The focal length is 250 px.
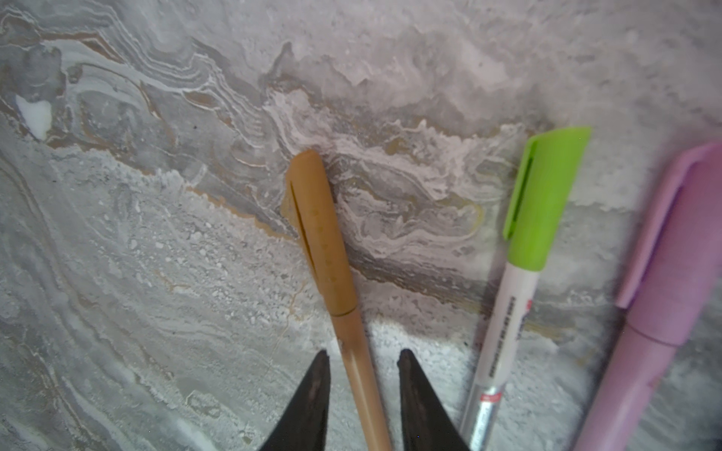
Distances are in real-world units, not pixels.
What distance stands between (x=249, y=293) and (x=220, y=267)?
0.018 m

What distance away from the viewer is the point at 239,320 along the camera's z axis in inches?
4.84

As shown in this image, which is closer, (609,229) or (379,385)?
(609,229)

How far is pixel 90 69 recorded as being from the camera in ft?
0.359

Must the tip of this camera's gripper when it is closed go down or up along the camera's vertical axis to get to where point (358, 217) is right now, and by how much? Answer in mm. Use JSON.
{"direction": "up", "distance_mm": 51}

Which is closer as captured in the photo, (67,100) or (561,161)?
(561,161)

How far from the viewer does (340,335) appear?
102 millimetres

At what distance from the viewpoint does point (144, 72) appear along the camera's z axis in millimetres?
105

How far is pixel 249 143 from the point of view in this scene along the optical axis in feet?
0.336

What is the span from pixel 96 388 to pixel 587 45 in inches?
11.27

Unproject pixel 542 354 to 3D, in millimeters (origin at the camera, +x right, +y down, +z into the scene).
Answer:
(69, 49, 97)

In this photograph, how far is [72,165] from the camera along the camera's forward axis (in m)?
0.123

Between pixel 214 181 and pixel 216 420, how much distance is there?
126 mm

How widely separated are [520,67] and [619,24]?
27 millimetres

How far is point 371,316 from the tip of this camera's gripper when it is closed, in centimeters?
1.9

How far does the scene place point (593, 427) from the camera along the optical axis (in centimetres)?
9.3

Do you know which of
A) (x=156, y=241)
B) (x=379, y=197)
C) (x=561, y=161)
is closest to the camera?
(x=561, y=161)

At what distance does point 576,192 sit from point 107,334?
0.772 feet

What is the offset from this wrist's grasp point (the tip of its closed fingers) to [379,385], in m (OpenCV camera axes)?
(0.008, 0.020, 0.021)

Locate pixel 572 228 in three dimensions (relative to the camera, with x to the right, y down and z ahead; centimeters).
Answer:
(7.1, 0.3, 8.6)

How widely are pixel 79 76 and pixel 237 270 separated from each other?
0.344 ft

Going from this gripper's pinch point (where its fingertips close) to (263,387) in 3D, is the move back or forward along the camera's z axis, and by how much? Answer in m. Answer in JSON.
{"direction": "forward", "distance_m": 0.035}

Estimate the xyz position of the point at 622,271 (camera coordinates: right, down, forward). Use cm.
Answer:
(8.8, 1.6, 8.6)

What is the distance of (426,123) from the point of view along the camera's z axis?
8.8cm

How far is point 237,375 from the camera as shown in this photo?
13.1 cm

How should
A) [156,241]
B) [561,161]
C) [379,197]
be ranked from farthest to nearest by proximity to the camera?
1. [156,241]
2. [379,197]
3. [561,161]
